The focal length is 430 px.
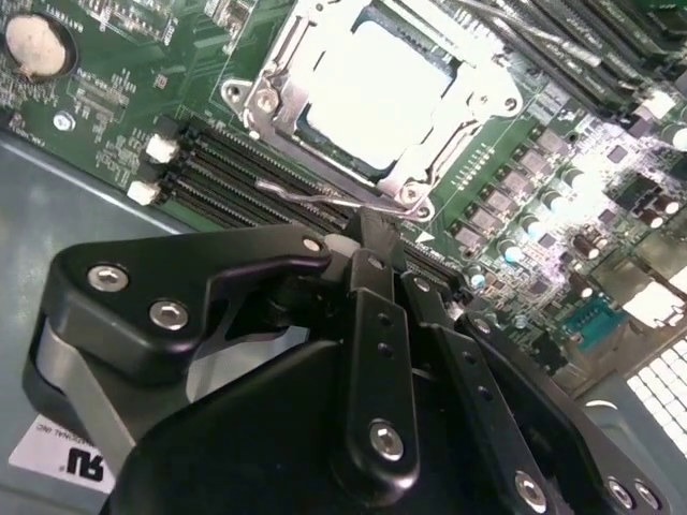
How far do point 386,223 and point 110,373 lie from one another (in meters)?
0.11

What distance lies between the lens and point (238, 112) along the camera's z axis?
0.17 m

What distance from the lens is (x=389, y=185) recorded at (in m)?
0.18

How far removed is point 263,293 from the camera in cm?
10.5

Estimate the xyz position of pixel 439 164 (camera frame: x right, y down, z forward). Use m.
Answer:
(0.041, -0.038, 0.177)

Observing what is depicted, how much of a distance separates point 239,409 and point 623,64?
183 mm

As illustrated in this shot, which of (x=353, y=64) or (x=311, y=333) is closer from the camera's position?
(x=311, y=333)

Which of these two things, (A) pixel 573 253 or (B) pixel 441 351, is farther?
(A) pixel 573 253

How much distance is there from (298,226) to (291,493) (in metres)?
0.07

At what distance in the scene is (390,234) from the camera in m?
0.15

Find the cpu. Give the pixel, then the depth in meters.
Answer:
[377,90], 0.160 meters

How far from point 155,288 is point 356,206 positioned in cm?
12.4

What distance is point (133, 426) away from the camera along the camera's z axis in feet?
0.21

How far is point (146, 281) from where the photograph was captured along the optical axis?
75mm

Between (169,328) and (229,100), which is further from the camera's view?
(229,100)

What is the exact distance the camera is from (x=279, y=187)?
0.605ft

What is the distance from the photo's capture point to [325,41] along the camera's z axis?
15.2 centimetres

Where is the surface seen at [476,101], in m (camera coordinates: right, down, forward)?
(0.052, -0.060, 0.165)
